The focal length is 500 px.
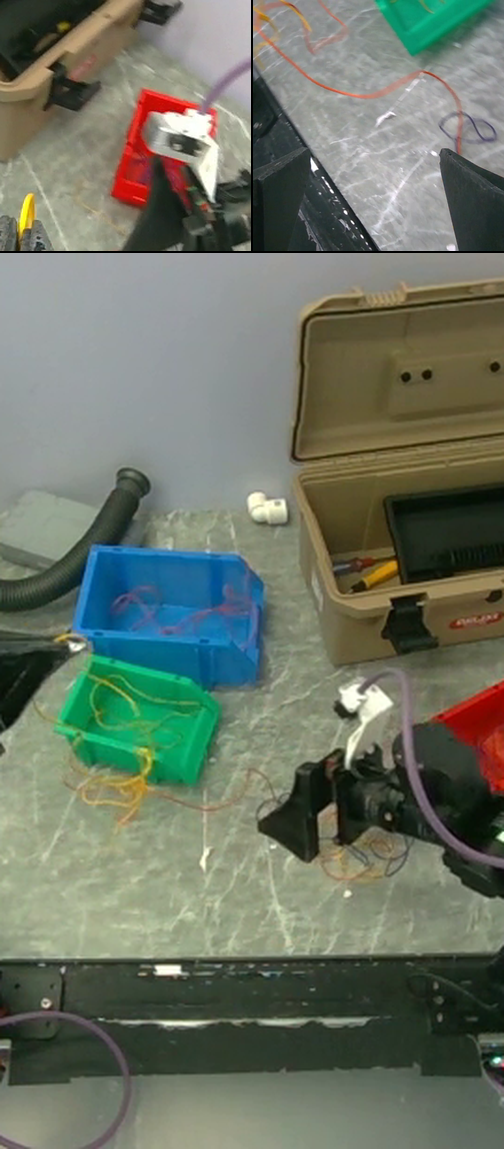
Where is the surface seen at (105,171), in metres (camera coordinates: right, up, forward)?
(-0.032, -0.071, 0.761)

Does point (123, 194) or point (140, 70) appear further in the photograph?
point (140, 70)

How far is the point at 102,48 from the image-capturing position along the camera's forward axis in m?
0.832

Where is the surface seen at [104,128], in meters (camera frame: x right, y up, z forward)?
(-0.036, -0.006, 0.822)

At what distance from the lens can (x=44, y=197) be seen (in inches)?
27.56

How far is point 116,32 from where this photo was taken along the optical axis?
839 millimetres

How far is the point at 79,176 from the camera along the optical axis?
74.2 centimetres

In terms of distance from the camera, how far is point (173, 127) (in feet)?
1.342

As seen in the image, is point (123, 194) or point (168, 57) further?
point (168, 57)

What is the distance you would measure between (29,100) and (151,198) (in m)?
0.246

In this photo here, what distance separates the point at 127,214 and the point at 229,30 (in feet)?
1.335

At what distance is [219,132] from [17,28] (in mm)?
387

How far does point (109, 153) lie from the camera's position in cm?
78.8

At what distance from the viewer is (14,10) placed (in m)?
0.853

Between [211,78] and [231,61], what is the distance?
0.058 meters

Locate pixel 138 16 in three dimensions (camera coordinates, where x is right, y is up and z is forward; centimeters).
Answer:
(1.7, 17.7, 84.3)

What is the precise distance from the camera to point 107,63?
93.0 centimetres

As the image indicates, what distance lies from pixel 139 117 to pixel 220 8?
299 mm

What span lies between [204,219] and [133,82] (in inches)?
21.63

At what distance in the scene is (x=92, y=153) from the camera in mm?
779
